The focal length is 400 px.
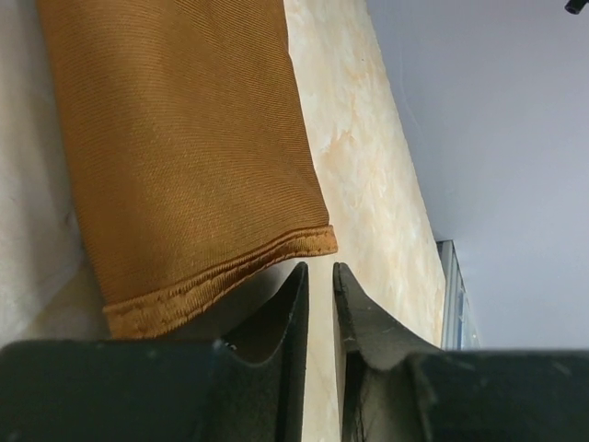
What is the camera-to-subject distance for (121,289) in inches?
3.07

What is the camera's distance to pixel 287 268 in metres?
0.157

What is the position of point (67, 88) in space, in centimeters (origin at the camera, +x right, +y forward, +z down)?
(-4.5, 8.2, -2.6)

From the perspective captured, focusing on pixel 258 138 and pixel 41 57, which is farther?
pixel 258 138

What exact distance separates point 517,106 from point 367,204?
0.226 meters

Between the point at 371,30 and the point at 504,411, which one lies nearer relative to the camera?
the point at 504,411

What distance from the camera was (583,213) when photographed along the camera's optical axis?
0.408 metres

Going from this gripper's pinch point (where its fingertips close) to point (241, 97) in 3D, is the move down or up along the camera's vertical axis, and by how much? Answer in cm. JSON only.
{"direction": "up", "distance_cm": 5.3}

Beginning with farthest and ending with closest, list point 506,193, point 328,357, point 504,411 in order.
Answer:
point 506,193
point 328,357
point 504,411

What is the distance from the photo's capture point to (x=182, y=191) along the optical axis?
0.084 meters

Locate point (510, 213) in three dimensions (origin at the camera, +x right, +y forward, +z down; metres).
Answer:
(0.247, 0.438, -0.009)

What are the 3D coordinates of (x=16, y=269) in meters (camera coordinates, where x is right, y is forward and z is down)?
(-0.052, 0.077, 0.009)

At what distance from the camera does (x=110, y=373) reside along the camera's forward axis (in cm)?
3.3

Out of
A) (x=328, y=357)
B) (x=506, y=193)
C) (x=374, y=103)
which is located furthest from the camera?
(x=506, y=193)

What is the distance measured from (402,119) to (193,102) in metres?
0.348

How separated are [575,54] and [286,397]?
0.389 m

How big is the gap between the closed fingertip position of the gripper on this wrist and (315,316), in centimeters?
3.2

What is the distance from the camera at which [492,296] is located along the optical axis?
20.82 inches

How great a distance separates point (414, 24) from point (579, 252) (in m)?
0.324

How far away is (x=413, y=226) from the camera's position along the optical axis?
1.112 ft

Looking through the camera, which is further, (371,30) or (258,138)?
(371,30)

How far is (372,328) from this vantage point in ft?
0.279

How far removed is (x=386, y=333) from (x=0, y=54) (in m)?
0.093

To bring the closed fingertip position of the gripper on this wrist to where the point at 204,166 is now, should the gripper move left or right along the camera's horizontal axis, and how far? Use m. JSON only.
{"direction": "left", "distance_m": 0.030}

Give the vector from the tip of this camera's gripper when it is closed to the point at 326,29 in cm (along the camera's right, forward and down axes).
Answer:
(0.8, 7.3, -12.6)

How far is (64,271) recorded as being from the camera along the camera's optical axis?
0.084 meters

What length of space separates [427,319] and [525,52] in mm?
250
